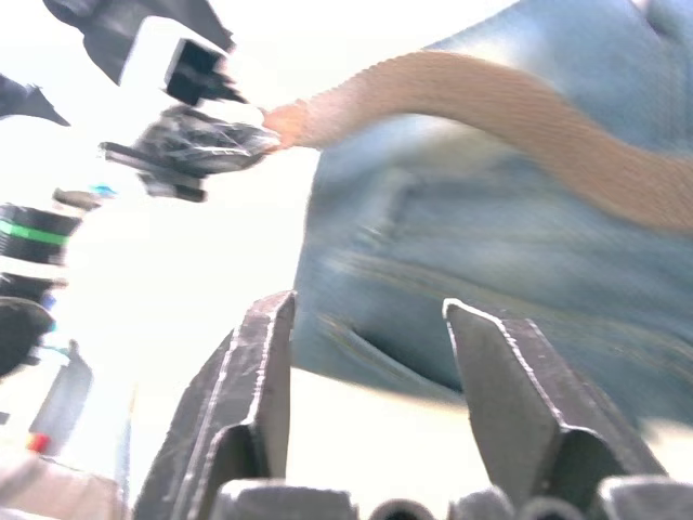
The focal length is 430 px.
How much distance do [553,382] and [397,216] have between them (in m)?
0.19

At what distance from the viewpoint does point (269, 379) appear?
67 millimetres

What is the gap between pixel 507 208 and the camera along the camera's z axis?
216 millimetres

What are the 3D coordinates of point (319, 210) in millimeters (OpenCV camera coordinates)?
(-20, -36, 311)

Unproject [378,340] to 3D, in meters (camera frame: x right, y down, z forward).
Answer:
(0.017, 0.044, 0.234)

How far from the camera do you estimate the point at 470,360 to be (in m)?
0.09

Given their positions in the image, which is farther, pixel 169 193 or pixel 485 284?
pixel 169 193

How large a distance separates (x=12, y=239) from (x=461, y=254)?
12.20 inches

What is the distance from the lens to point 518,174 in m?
0.22

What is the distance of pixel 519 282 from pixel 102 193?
31.0 centimetres

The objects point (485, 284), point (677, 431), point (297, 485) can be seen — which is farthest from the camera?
point (485, 284)

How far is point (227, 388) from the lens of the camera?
0.06 m

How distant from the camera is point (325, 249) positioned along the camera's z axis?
0.29m

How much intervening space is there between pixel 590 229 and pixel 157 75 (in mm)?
263

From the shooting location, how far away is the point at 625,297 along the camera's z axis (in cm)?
17.1

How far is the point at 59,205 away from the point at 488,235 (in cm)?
30.6

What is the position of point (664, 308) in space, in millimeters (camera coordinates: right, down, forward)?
(123, 19, 163)

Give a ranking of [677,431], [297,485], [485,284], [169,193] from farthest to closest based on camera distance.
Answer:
[169,193] > [485,284] > [677,431] > [297,485]

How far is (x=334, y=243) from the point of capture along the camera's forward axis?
284mm

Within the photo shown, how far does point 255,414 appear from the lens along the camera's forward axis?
2.38 inches

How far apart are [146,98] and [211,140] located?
0.194 ft

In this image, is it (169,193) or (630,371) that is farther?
(169,193)
